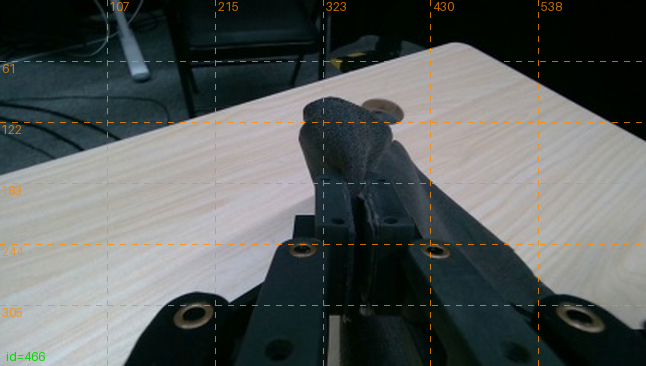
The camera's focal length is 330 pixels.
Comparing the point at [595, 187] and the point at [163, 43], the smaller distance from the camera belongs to the point at [595, 187].
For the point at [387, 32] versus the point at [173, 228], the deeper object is the point at [387, 32].
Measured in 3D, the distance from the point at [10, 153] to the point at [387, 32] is 57.7 in.
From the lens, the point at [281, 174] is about 11.8 in away.
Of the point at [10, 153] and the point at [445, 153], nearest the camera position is the point at [445, 153].
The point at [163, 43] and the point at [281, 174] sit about 68.3 in from each other.
